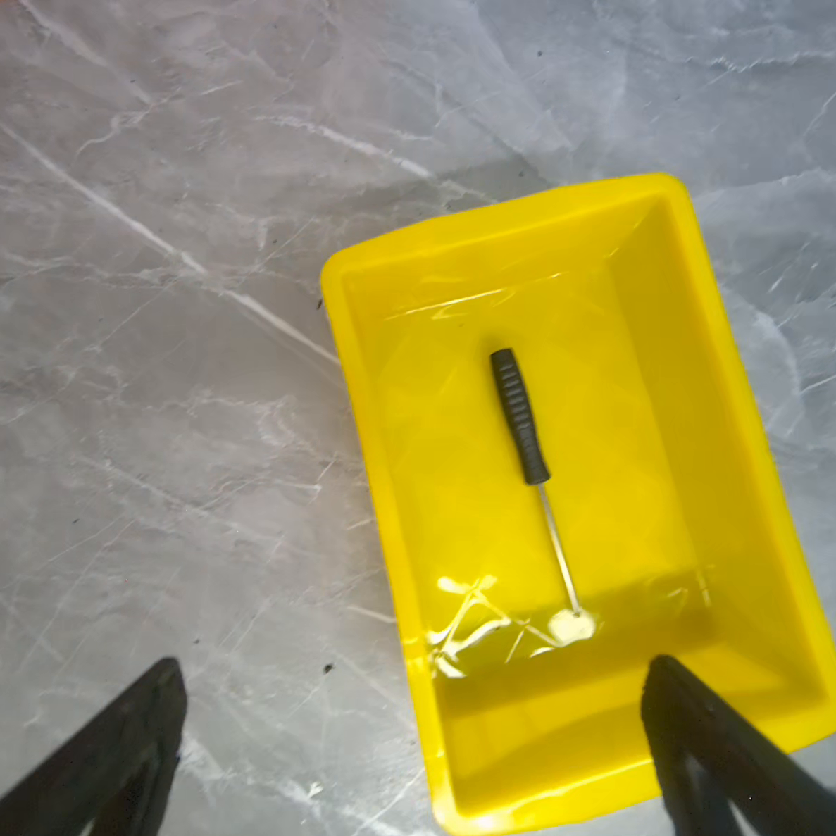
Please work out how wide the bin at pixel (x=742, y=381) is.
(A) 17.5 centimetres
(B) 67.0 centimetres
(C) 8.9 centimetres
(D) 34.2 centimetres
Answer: A
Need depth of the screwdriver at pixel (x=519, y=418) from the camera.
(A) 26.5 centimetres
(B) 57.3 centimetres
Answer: A
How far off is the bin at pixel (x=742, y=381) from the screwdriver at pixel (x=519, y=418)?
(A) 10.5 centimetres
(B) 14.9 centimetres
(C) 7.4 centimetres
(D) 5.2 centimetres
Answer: A
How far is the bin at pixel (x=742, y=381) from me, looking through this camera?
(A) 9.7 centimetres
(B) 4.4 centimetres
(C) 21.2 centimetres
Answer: C
